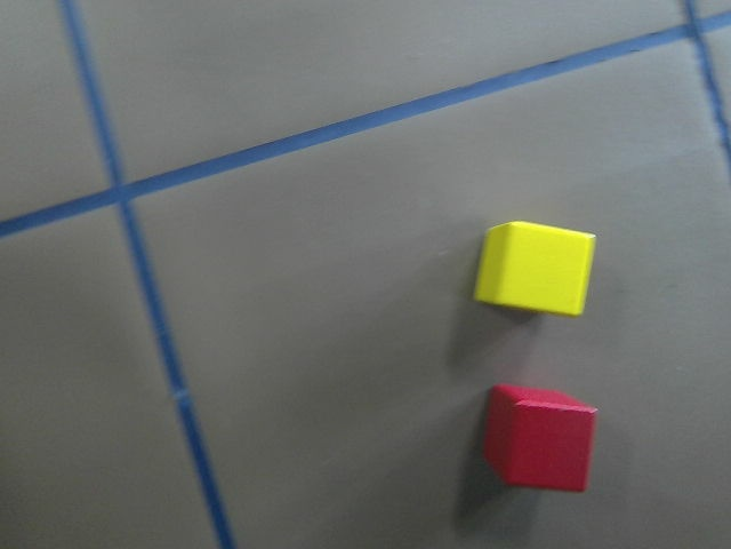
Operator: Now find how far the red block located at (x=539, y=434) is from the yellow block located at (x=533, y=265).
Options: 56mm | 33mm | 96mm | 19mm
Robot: 96mm
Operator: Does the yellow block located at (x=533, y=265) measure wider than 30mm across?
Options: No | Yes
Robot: Yes
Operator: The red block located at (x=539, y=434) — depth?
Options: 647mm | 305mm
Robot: 305mm
